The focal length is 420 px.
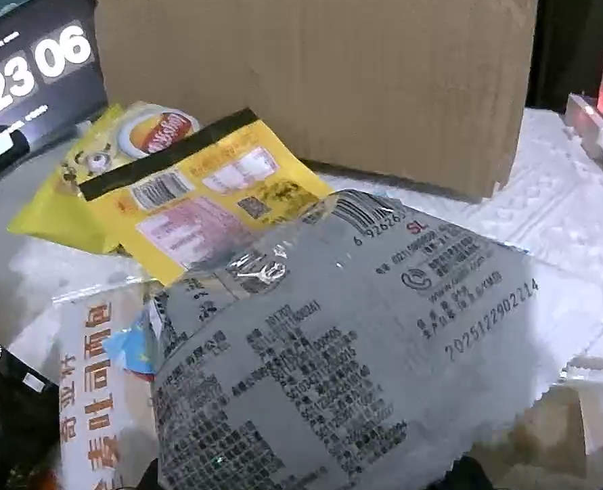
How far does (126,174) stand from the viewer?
16.5 centimetres

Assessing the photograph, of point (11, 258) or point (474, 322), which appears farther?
point (11, 258)

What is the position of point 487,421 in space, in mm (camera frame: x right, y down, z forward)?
(38, 35, 73)

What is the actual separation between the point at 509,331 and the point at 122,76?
0.25m

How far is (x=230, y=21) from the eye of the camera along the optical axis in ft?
0.60

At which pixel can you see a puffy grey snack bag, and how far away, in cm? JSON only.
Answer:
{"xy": [319, 367], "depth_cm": 7.4}

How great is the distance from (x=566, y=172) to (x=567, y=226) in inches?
2.36

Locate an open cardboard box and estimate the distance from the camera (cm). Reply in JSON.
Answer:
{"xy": [319, 69], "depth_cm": 18.1}

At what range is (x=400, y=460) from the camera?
0.225ft

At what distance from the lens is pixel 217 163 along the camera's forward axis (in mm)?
186

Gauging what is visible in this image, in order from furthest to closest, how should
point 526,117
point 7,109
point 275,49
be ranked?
point 7,109, point 526,117, point 275,49

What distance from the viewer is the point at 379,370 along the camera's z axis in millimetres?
72

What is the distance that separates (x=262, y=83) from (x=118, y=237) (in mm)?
104

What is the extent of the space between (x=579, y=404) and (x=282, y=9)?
0.658 ft

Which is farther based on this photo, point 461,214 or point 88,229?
point 461,214

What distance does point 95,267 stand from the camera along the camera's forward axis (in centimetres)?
21.3

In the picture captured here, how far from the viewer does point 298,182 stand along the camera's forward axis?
19.6 centimetres

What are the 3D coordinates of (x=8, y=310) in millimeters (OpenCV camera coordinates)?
(-173, 31, 200)

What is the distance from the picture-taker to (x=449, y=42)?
0.499ft
